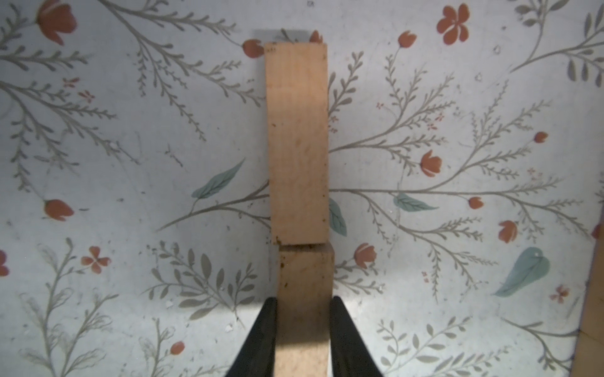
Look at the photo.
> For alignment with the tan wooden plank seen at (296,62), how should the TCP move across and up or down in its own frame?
Shift 0.2cm to the left and 9.1cm up.
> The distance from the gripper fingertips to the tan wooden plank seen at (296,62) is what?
9.6cm away.
